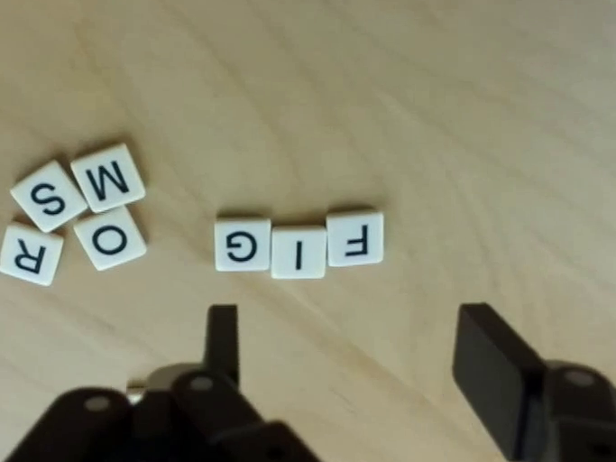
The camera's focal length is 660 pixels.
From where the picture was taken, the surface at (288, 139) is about 21 centimetres away.
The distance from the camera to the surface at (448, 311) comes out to 24 centimetres.
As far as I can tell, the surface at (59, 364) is 24 centimetres from the camera.
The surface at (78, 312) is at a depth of 23 centimetres.
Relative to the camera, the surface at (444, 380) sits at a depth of 26 centimetres.
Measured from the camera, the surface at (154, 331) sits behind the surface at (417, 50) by 3 centimetres.
